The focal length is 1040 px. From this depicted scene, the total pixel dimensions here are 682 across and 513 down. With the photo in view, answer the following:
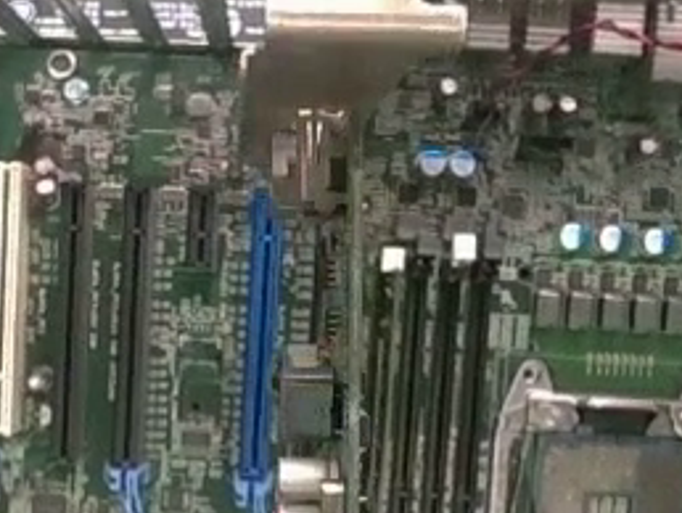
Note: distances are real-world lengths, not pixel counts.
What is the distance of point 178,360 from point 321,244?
5.9 cm

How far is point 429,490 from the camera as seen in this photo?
1.094 feet

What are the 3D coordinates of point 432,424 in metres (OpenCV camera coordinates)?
(0.029, 0.054, 0.334)

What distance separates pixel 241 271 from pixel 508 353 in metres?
0.09

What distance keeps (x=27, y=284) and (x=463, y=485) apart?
155mm

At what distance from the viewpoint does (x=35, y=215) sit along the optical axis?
0.33m

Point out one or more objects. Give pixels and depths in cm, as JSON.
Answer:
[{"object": "open processor socket", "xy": [611, 509], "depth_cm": 33.9}]

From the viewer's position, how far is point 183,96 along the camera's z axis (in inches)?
13.23

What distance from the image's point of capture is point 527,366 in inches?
13.34

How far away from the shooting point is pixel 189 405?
33.3 cm

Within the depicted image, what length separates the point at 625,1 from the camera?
1.030 feet

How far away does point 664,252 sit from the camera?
0.34 metres

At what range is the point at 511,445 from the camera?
1.108 ft

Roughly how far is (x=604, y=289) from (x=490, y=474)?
0.228 feet

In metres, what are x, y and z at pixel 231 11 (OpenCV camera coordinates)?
(-0.030, -0.066, 0.288)
